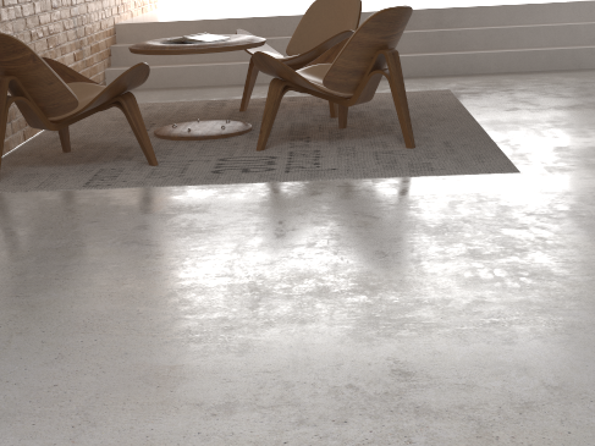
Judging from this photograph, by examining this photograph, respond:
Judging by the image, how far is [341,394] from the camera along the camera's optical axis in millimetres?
2666

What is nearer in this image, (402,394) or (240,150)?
(402,394)

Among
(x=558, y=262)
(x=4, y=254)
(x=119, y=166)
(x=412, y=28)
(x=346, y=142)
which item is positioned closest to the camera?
(x=558, y=262)

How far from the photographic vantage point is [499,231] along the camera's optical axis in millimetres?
4064

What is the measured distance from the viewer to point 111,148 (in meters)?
6.20

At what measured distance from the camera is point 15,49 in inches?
204

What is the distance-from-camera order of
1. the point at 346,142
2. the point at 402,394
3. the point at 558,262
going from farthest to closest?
the point at 346,142 > the point at 558,262 > the point at 402,394

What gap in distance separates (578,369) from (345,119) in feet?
12.7

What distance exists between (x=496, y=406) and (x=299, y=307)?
0.90 m

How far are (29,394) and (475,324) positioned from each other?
49.1 inches

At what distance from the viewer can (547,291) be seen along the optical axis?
3.36 metres

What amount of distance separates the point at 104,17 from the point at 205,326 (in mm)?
6261

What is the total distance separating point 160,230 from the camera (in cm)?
431

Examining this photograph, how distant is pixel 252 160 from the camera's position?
5.64m

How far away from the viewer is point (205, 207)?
15.3 ft

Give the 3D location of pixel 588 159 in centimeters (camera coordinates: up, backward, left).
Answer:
(31, -528, -141)

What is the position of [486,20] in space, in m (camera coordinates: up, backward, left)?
(1.75, -9.31, -1.63)

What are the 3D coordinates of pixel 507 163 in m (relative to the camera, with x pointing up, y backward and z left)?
(0.29, -5.27, -1.02)

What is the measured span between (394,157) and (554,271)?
2090 mm

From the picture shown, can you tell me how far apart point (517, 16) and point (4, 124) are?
5.34 meters

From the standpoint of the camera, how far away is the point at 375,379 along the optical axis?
275 cm

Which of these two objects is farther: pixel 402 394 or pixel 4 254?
pixel 4 254
